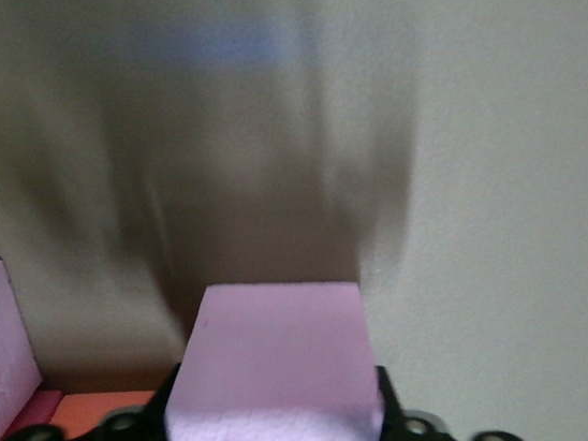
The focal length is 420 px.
Prompt: From this vantage point, how far off is the pink block at (277, 391)? Answer in a sentence.
Response: I'd say 0.12 metres.

Prompt: From this vantage point, how far off is the surface at (228, 147)? Answer in a sentence.
Response: I'd say 0.14 metres.

Prompt: From this vantage point, how far off is the surface at (244, 82)? Answer in a sentence.
Response: I'd say 0.13 metres.

